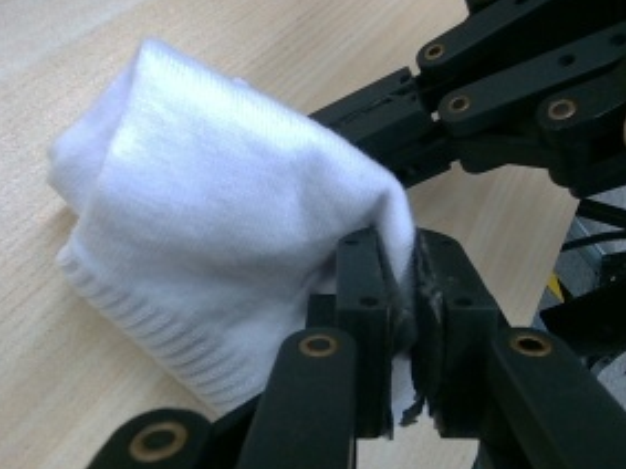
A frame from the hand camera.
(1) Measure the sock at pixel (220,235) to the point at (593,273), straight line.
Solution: Approx. 141.8cm.
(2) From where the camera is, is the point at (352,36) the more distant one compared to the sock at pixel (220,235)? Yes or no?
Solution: Yes.
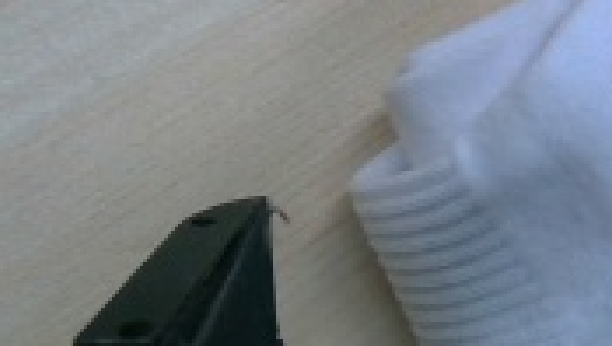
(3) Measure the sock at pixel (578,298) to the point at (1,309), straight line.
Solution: Approx. 9.6cm.
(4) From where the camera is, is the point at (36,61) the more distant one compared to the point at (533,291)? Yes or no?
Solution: Yes.
